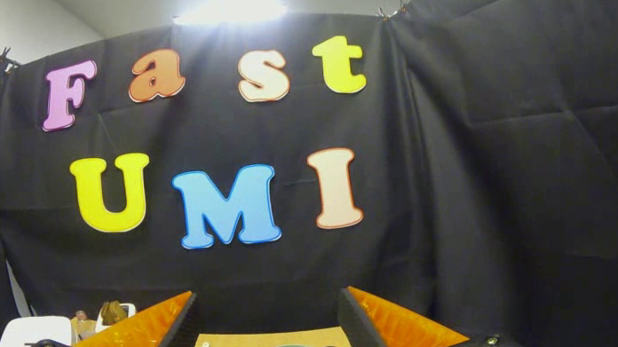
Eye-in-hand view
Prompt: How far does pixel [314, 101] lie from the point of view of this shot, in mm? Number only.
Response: 1031

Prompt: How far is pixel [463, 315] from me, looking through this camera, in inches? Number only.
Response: 31.2

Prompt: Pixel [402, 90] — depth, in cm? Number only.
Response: 107.4

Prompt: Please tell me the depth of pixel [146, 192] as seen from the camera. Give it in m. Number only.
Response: 0.870

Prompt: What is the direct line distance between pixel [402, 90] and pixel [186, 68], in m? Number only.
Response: 0.842

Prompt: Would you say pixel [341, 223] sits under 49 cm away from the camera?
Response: no

